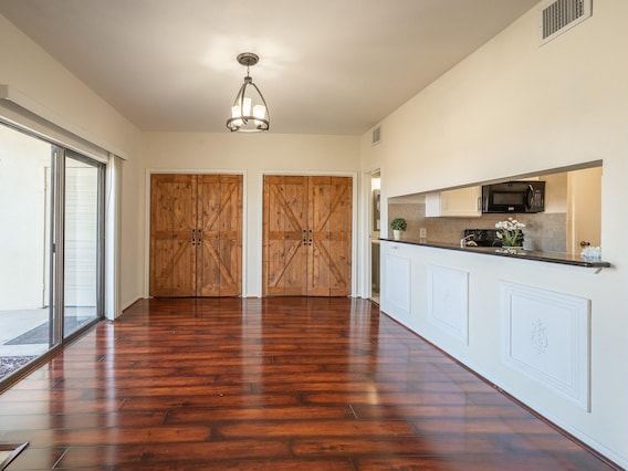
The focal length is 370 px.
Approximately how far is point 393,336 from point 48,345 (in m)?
3.46

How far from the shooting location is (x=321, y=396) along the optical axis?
8.61 feet

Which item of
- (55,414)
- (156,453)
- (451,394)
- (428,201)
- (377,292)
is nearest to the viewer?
(156,453)

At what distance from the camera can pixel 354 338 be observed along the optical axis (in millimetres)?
3985

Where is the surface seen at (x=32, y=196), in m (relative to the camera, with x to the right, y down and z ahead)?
(-2.47, -0.34, 3.13)

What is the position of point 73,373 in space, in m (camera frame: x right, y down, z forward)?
(-1.98, 1.13, 2.94)

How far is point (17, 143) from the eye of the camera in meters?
2.86

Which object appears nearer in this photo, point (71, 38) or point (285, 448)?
point (285, 448)

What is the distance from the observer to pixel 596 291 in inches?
81.3

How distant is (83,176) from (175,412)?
313 cm

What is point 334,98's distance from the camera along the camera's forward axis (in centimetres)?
437

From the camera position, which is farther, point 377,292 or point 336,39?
point 377,292

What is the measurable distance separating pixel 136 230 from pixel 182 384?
3654 mm

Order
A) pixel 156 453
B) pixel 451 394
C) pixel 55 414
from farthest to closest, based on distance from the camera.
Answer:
pixel 451 394 > pixel 55 414 > pixel 156 453

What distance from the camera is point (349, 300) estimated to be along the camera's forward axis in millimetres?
6092

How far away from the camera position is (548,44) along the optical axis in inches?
95.6

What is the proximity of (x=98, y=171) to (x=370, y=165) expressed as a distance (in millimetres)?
3859

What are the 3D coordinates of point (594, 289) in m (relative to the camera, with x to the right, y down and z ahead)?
(1.54, 0.30, 2.08)

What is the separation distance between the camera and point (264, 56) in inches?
128

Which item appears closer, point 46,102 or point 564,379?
point 564,379

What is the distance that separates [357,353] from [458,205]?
7.67 feet

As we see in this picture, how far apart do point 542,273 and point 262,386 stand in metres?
2.10

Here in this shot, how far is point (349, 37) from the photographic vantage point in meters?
2.92
